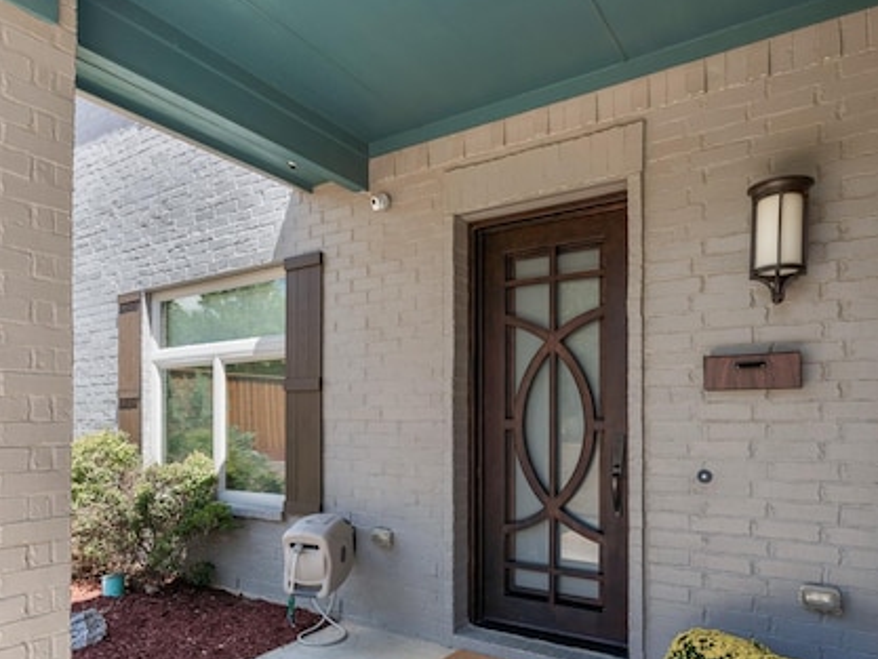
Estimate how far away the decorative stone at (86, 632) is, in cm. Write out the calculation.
Edge pixels: (88, 608), (88, 646)
Actual size ≈ 23.9 cm
Size in the image = 646 - 608 = 38 px
Focal length ≈ 640 px
Depth = focal length × actual size / size in the image = 640 × 23.9 / 38 = 402.5 cm
